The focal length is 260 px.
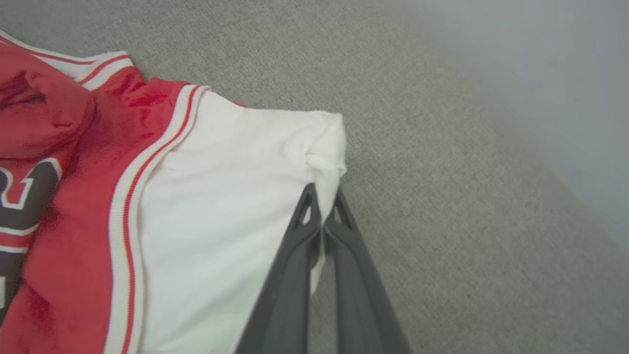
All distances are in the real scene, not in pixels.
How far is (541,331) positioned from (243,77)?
0.270 m

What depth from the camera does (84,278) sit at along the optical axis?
0.127 m

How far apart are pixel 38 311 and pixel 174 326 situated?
0.071 metres

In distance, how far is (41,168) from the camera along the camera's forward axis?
0.130 metres

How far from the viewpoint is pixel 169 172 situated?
14.2 cm

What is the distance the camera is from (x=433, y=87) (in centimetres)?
21.5

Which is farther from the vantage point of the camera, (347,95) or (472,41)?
(472,41)

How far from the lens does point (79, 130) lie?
13.7 centimetres

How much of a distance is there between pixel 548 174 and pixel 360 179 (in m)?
0.169

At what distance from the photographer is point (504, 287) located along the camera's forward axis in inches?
6.60

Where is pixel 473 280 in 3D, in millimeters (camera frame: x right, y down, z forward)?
(104, 68, 166)

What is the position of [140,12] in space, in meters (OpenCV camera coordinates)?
(-0.136, -0.128, 0.197)

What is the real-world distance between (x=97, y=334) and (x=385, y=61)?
0.257 meters

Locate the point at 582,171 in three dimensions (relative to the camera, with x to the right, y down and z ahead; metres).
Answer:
(0.340, -0.007, 0.310)

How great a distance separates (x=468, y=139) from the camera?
20.3 centimetres

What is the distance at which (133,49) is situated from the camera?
18.6 centimetres

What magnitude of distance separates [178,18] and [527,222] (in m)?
0.309

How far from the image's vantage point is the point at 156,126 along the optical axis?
0.157 meters

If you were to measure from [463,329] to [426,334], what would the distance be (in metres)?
0.026

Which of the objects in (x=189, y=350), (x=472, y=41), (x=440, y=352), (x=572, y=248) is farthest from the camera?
(x=472, y=41)

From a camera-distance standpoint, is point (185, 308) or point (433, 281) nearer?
point (185, 308)

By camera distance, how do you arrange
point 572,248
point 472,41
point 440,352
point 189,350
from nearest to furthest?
point 189,350
point 440,352
point 572,248
point 472,41
